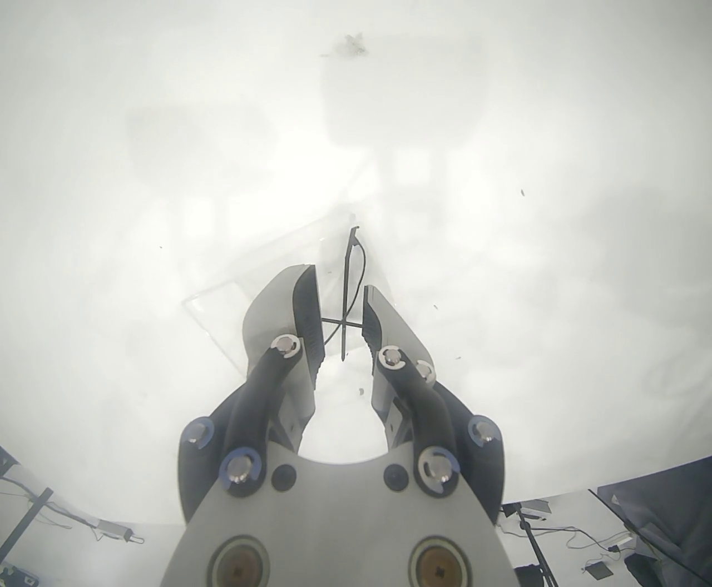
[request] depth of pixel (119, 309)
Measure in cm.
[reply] 18.2 cm
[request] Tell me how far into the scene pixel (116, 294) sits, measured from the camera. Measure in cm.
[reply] 17.7 cm
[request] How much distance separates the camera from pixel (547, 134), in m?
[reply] 0.124 m
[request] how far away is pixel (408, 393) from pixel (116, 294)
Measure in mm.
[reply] 205 mm
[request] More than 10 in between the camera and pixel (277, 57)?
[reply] nope
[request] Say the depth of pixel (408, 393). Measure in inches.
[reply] 3.1 in
